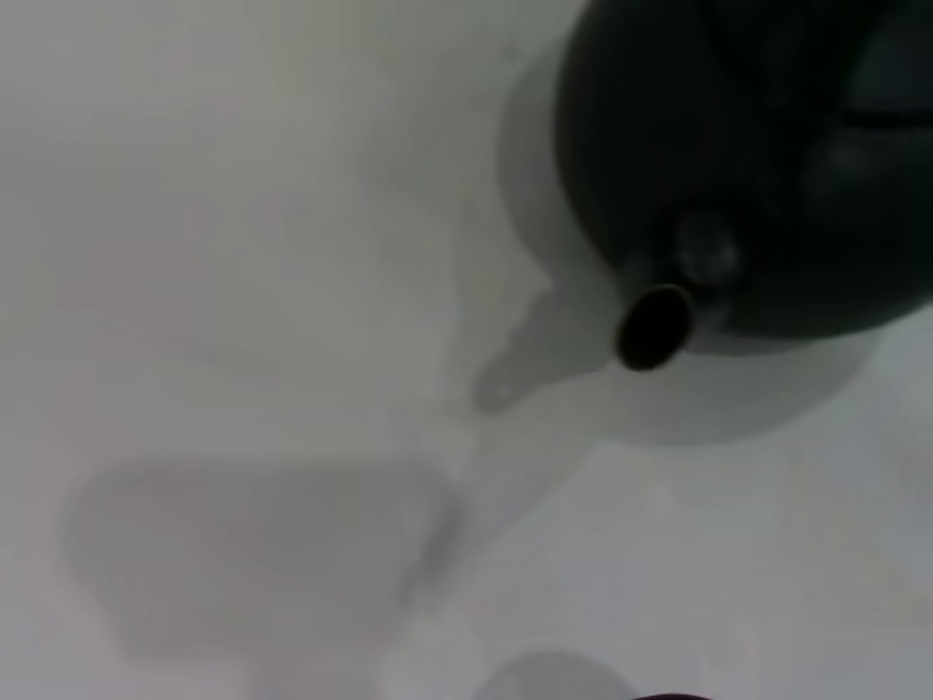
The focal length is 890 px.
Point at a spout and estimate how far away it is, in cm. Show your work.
Pixel: (652, 325)
Endpoints: (621, 362), (684, 299)
Size in the image = sqrt((684 - 621)^2 + (362 - 299)^2) = 89 px
Real size ≈ 1.8 cm
Depth = focal length * real size / size in the image = 890 * 1.8 / 89 = 18.0 cm
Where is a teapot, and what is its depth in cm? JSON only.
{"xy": [700, 131], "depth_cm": 19.0}
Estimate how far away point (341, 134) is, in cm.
28.3
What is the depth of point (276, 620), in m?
0.225
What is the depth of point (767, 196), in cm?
18.7
